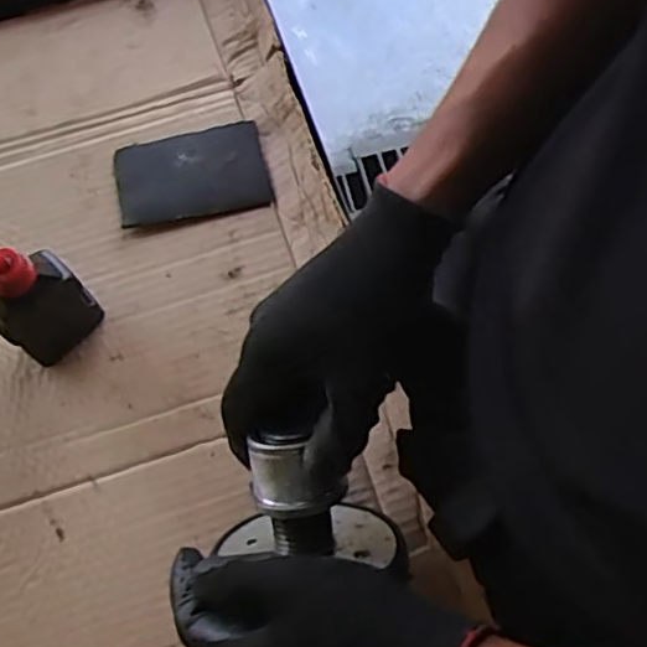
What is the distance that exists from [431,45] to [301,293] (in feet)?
4.508

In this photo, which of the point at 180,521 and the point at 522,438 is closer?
the point at 522,438

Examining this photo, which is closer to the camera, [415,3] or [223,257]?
[223,257]

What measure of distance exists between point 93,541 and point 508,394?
0.318 m

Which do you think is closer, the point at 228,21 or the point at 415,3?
the point at 228,21

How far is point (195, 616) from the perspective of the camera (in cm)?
39.9

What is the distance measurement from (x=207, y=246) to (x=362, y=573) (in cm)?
28.0

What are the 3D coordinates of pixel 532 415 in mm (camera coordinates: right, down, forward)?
(82, 36, 295)

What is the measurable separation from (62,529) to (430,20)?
56.58 inches

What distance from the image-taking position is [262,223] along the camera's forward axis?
56.5 cm

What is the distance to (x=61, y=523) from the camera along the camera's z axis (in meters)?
0.498

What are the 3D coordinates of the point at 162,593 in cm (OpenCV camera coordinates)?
(-10.5, 17.6, 48.7)

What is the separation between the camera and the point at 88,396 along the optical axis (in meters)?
0.527

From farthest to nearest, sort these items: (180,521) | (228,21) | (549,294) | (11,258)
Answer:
(228,21) > (180,521) > (11,258) > (549,294)

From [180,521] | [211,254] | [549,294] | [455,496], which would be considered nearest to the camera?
[549,294]

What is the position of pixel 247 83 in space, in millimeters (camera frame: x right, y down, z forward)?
(-61, -191, 598)

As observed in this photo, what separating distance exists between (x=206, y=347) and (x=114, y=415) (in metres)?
0.079

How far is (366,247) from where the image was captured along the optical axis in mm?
391

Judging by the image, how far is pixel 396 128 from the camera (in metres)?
1.520

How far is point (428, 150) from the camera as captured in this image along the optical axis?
14.62 inches

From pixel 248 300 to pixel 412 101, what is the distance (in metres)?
1.134

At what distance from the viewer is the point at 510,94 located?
1.177ft

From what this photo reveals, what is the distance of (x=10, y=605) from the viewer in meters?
0.481
